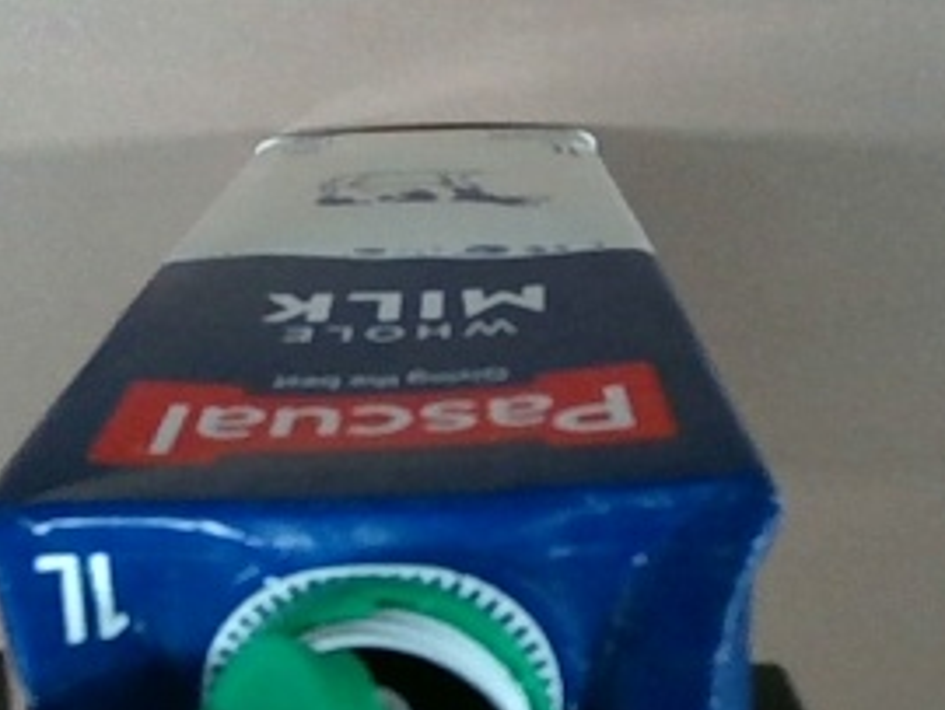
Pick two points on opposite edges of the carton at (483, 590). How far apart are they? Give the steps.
Real size ~ 6.5 cm
Edge pixels: (3, 601), (748, 585)
Apparent size = sqrt((748 - 3)**2 + (601 - 585)**2) = 745 px
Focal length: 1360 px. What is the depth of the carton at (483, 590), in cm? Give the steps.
Distance = focal length * real size / apparent size = 1360 * 6.5 / 745 = 11.9 cm
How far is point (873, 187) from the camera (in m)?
0.30
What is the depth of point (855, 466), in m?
0.32
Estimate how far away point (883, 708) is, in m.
0.34
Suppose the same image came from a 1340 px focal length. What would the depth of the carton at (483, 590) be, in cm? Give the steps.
Distance = focal length * real size / apparent size = 1340 * 6.5 / 745 = 11.7 cm
